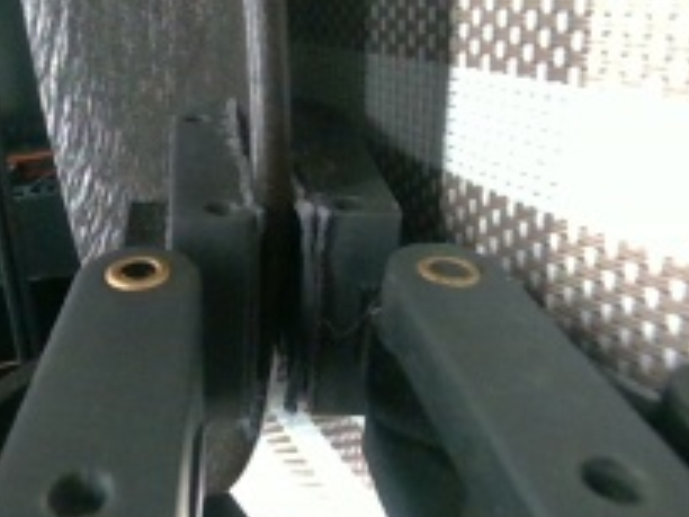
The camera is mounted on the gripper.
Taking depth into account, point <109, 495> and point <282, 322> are 49 mm apart.
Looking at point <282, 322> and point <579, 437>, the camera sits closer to point <579, 437>.
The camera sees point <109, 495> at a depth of 52 mm.
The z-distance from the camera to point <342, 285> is 90 mm.
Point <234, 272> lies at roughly 89 mm from the camera.
